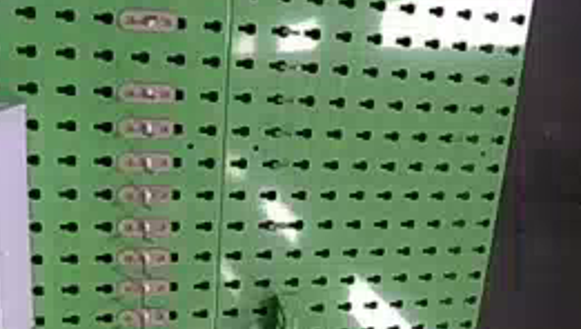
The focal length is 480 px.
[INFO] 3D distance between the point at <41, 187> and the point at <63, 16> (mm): 242
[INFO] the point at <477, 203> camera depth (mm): 868
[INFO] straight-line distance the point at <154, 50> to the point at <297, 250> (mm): 392
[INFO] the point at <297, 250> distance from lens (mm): 805
